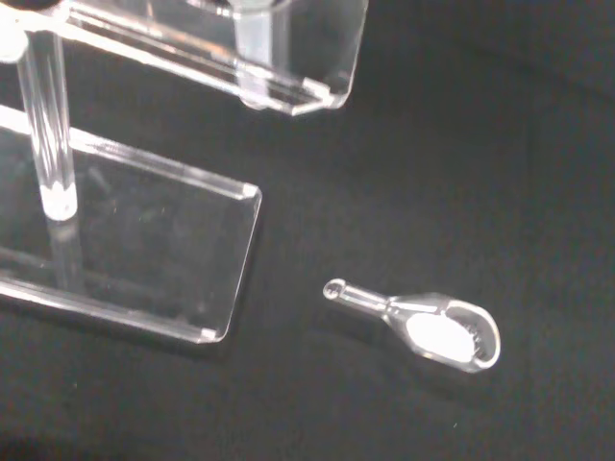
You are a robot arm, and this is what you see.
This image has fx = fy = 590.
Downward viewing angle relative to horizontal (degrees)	59
